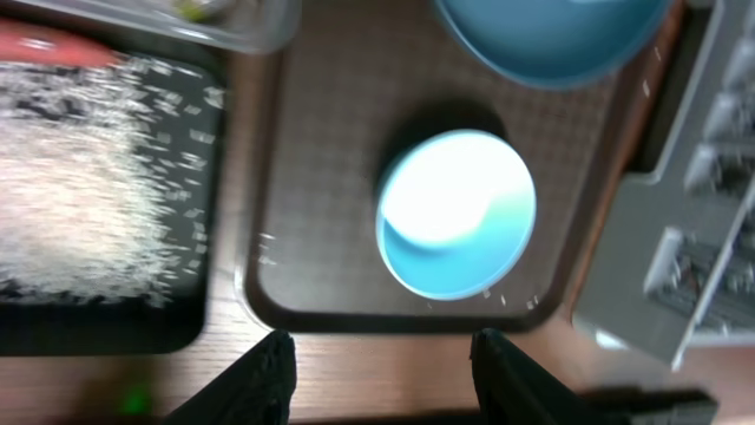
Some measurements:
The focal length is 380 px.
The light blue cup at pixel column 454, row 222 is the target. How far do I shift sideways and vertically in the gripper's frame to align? Right: 6.1 centimeters / down: 7.2 centimeters.
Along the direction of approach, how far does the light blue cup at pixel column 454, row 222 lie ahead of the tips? 20.6 centimeters.
